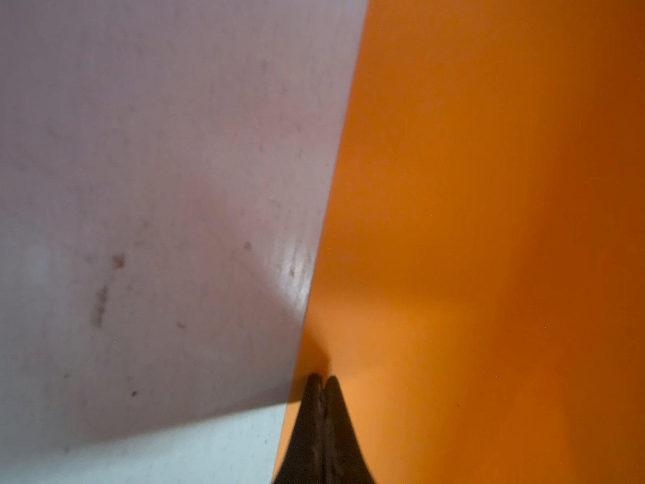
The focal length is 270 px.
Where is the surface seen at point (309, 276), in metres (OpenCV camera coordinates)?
(-0.004, 0.009, 0.076)

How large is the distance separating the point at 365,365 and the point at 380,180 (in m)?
0.064

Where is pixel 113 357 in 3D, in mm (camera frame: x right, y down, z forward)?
(-49, 25, 63)

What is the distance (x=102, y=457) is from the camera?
74 millimetres

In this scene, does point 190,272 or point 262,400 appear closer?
point 190,272

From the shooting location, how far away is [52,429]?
65 mm

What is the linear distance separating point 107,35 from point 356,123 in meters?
0.048

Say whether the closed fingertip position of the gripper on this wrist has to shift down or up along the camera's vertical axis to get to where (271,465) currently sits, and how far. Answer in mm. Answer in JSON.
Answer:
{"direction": "down", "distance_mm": 33}

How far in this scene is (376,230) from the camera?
3.08 inches

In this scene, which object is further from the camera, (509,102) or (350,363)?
(350,363)

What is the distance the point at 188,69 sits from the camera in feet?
0.153

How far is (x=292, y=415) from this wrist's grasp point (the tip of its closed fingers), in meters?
0.014

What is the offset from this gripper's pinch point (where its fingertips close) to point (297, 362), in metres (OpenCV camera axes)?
(-0.007, -0.013, -0.008)

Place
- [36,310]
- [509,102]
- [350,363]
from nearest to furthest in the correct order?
[36,310] → [509,102] → [350,363]

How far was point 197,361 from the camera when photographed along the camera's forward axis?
7.3 cm

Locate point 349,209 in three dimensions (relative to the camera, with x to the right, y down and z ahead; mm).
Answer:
(7, -8, 73)

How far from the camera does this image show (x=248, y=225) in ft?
0.204

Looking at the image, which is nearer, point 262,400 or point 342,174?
point 342,174

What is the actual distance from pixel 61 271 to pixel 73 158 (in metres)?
0.021

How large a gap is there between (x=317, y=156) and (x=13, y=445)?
95 millimetres

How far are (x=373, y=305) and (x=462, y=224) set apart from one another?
0.124 ft

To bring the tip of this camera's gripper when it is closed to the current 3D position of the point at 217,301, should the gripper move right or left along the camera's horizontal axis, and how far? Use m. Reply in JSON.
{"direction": "left", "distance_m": 0.025}

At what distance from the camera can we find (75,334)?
0.058 m

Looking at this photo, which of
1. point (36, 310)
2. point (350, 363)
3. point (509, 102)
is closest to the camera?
point (36, 310)

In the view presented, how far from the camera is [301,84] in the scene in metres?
0.055

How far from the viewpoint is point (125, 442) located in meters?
0.075

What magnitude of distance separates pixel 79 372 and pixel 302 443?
0.177 feet
